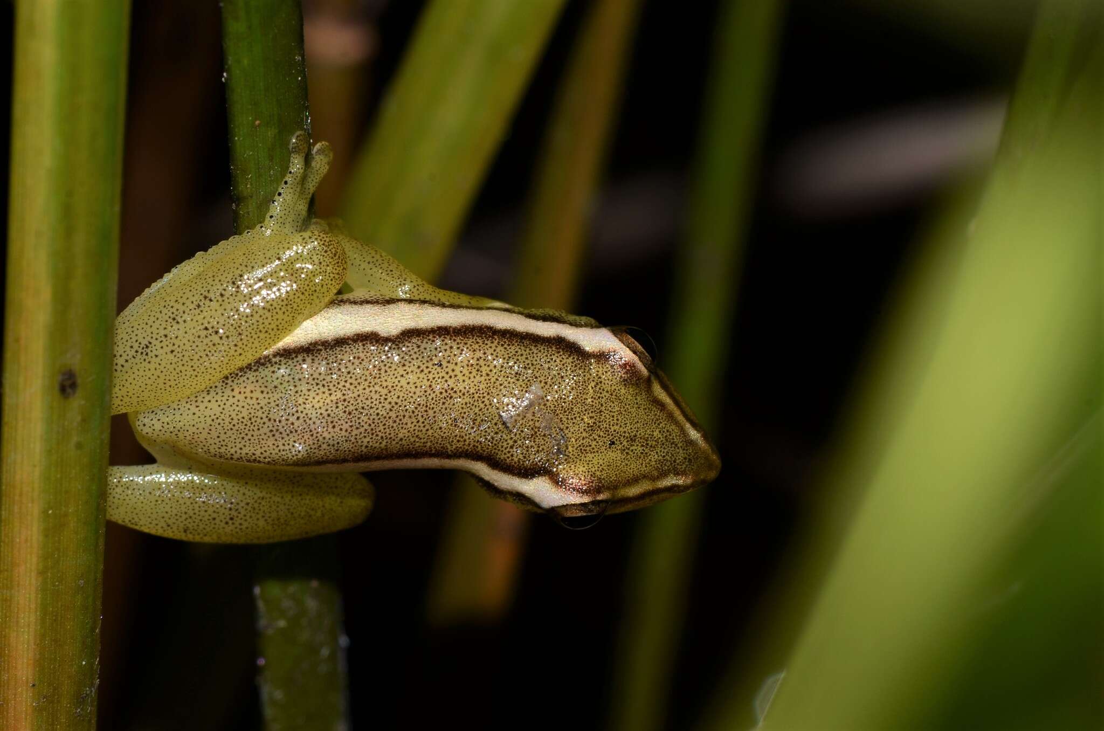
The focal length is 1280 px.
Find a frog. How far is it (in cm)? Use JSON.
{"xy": [371, 392], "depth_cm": 5.1}
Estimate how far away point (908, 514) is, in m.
0.029
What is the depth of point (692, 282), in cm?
6.7
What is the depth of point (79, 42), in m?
0.033
